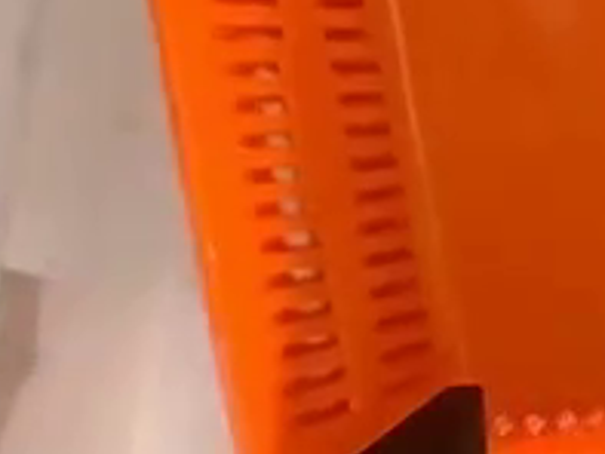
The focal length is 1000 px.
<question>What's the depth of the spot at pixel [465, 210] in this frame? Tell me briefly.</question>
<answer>Roughly 233 millimeters.</answer>
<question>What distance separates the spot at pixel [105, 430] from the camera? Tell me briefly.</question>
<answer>Roughly 274 millimeters.</answer>
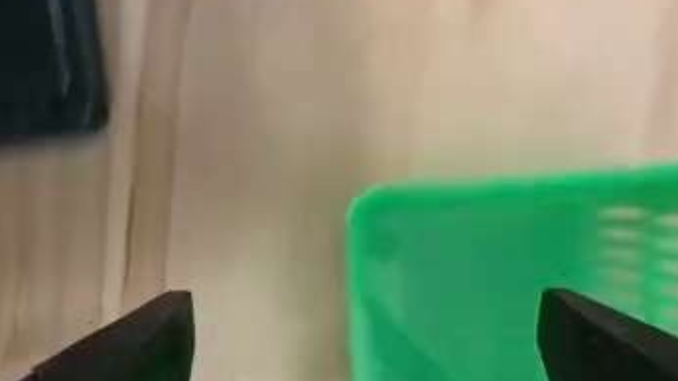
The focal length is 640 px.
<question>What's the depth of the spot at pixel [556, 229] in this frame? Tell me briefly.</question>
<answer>Roughly 234 millimeters.</answer>
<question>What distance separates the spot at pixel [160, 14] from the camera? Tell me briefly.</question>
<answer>Roughly 197 millimeters.</answer>
